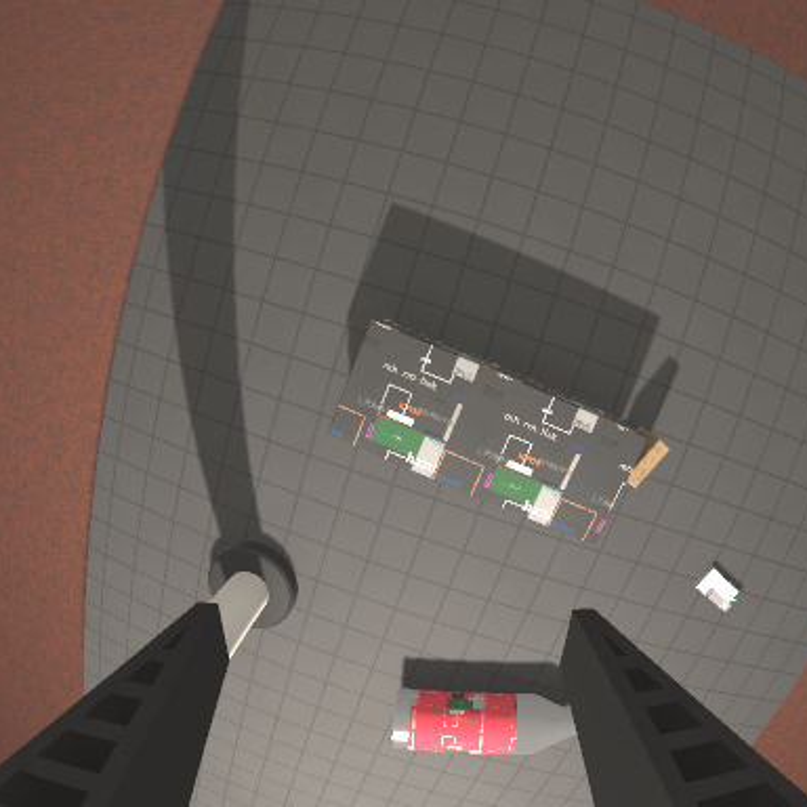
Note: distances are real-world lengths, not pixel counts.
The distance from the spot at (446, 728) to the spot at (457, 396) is 31.6 centimetres.
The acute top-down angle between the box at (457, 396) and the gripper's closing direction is 21 degrees.
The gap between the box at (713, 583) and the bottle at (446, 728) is 15.7 centimetres.
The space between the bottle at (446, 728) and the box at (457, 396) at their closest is 19.0 centimetres.
